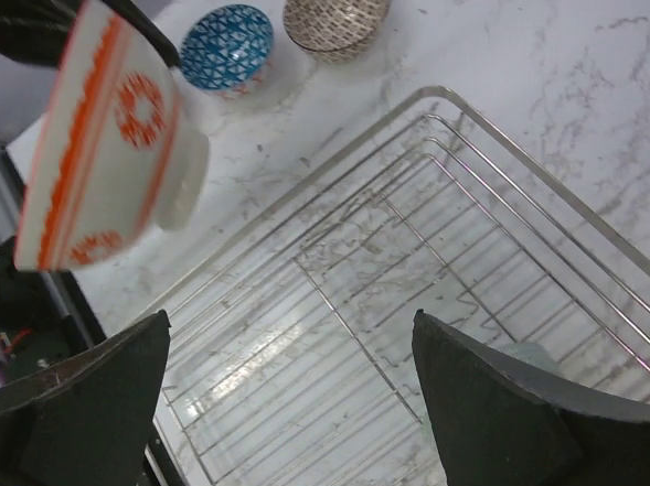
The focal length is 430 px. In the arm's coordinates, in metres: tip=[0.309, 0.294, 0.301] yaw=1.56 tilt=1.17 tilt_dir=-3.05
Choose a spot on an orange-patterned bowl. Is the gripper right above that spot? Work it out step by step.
Orange-patterned bowl: pixel (118, 162)
Going straight down, the gripper lands at: (363, 369)
Gap right in the image ≈ -0.055 m
Gap up in the image ≈ 0.055 m
Image right, in the arm's axes = (cos(yaw), sin(yaw)) = (cos(1.56), sin(1.56)) = (0.011, 1.000)
Image up, in the arm's axes = (-sin(yaw), cos(yaw)) = (-1.000, 0.011)
Move = gap right × image right + gap up × image up = -0.055 × (0.011, 1.000) + 0.055 × (-1.000, 0.011) = (-0.056, -0.054) m
Goal = tip + move = (0.309, 0.294) + (-0.056, -0.054) = (0.253, 0.240) m
Length of the move = √((-0.056)² + (-0.054)²) = 0.078 m
Lined up (within 0.02 m)? 0.078 ≥ 0.02, so no
